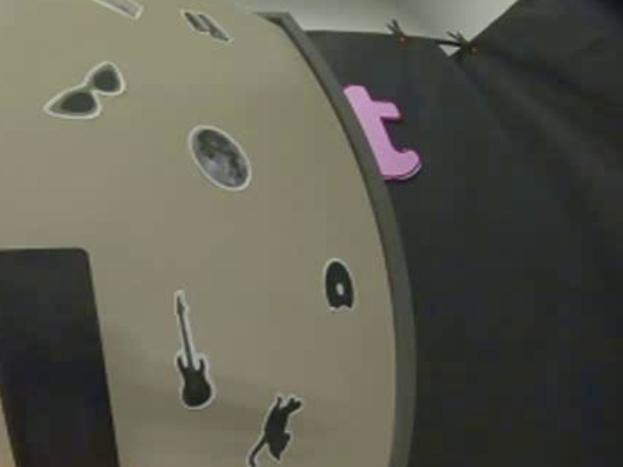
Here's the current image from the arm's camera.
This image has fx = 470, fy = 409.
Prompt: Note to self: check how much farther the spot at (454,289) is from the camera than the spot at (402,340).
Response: 609 millimeters

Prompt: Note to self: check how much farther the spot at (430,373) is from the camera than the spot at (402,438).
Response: 591 millimeters

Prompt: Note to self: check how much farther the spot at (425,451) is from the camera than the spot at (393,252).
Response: 531 millimeters

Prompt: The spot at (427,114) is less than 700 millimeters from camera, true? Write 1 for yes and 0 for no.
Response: 0

